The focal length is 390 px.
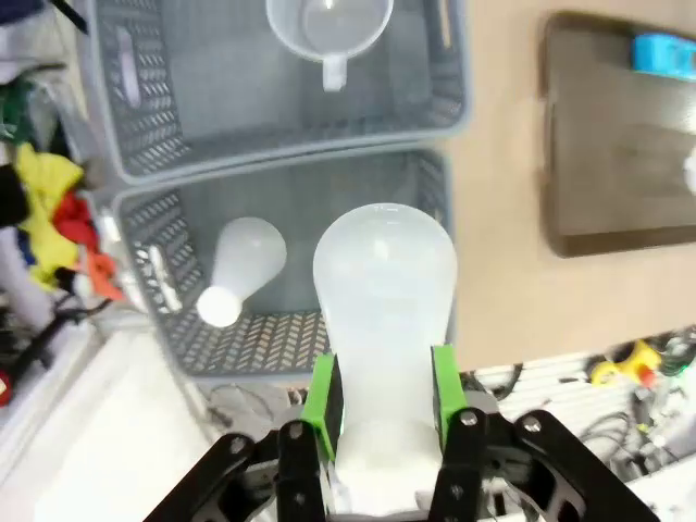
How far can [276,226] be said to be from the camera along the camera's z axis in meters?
0.458

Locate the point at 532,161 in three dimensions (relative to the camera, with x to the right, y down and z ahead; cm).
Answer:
(20.9, -12.1, 41.0)

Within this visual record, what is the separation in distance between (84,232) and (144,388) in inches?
26.11

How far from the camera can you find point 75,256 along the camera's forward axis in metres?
1.231

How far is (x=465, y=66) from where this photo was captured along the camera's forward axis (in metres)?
0.260

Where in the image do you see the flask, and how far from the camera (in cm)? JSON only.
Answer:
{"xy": [383, 295], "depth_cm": 17.4}

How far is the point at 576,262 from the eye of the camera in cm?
46.6

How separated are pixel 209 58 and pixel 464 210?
1.108 feet

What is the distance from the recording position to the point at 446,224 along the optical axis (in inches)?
12.81

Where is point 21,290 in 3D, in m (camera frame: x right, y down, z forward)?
(-1.818, 0.132, 1.644)

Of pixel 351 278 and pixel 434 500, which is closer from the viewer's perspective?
pixel 434 500

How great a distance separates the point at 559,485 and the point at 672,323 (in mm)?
651

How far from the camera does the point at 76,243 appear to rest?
1210 millimetres

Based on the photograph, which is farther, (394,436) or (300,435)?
(394,436)

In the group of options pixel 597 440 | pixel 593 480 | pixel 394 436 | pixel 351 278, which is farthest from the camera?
pixel 597 440

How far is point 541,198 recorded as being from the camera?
431 mm

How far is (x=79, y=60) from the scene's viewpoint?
44.92 inches

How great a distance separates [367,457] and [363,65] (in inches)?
14.48
